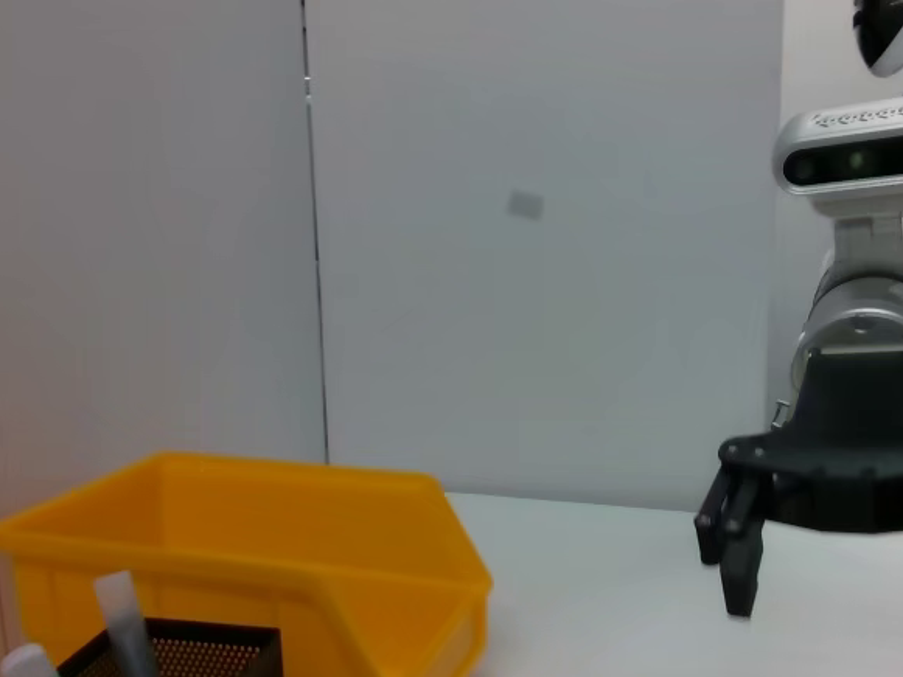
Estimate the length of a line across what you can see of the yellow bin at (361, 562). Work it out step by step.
True span ~ 23.9 cm
Edge pixels: (16, 580), (484, 620)
Apparent span = sqrt((484 - 16)**2 + (620 - 580)**2) = 470 px
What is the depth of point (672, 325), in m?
0.81
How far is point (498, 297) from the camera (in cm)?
83.9
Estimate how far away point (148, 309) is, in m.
0.65
